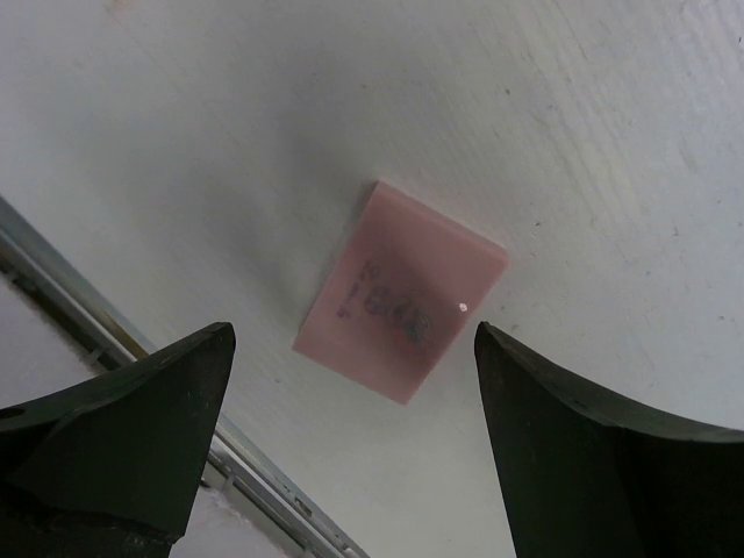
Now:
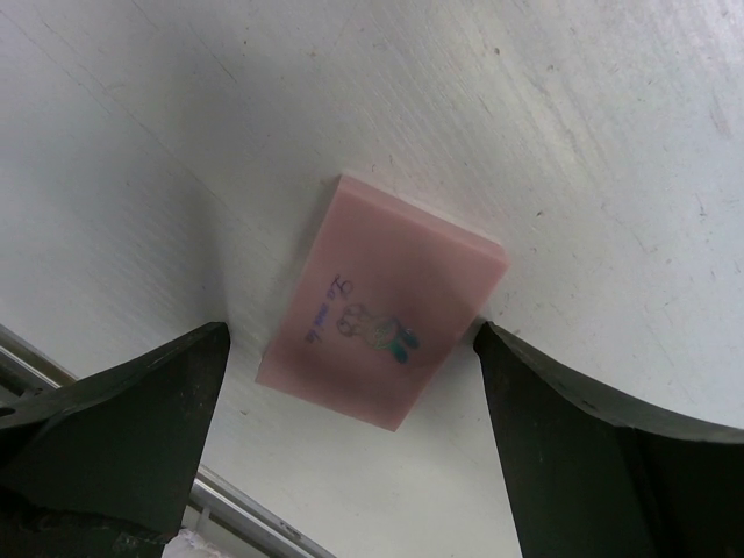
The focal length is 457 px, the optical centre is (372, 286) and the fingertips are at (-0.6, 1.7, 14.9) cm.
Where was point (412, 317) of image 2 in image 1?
[427, 302]
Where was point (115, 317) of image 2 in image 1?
[183, 288]
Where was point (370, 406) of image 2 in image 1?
[385, 379]
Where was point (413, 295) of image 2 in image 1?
[428, 283]
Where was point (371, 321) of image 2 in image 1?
[392, 302]
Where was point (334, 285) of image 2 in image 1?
[365, 269]
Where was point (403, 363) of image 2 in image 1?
[416, 342]
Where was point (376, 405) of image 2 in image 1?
[390, 379]
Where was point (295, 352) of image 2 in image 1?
[327, 325]
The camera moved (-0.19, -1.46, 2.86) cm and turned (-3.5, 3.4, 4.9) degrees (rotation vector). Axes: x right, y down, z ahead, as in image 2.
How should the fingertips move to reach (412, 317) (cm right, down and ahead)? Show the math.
In image 1: (427, 302)
Lens distortion: small
Without the rotation = (427, 302) rotated by (3.5, -3.4, -4.9) degrees = (400, 271)
Disparity in y = 271 - 317 = -46 px
Pixels from centre = 271 - 286 = -15 px
Depth = (focal length · move down - pixels from centre · move ahead) / disparity = (457 · (-1.46) - (-15) · 2.86) / (-46) = (-667.22 - (-42.9)) / (-46) = -624.32 / (-46) = 13.6 cm
Right of the camera = (x - centre x) · depth / focal length = (412 - 372) · 13.6 / 457 = 1.2 cm
Down from the camera = (y - centre y) · depth / focal length = (317 - 286) · 13.6 / 457 = 0.9 cm
From the fingertips = (right, down, depth) - fingertips = (1.2, 0.9, 13.6) - (-0.6, 1.7, 14.9) = (1.8, -0.8, -1.3) cm
If I closed now, would that point be between the fingertips? maybe
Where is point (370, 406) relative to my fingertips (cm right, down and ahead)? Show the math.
In image 1: (385, 379)
Lens distortion: small
Without the rotation = (385, 379) rotated by (3.5, -3.4, -4.9) degrees = (365, 350)
Disparity in y = 350 - 406 = -56 px
Pixels from centre = 350 - 286 = 64 px
Depth = (focal length · move down - pixels from centre · move ahead) / disparity = (457 · (-1.46) - 64 · 2.86) / (-56) = (-667.22 - 183.04) / (-56) = -850.26 / (-56) = 15.2 cm
Right of the camera = (x - centre x) · depth / focal length = (370 - 372) · 15.2 / 457 = -0.1 cm
Down from the camera = (y - centre y) · depth / focal length = (406 - 286) · 15.2 / 457 = 4.0 cm
From the fingertips = (right, down, depth) - fingertips = (-0.1, 4.0, 15.2) - (-0.6, 1.7, 14.9) = (0.5, 2.3, 0.3) cm
If I closed now, would that point be between the fingertips? maybe
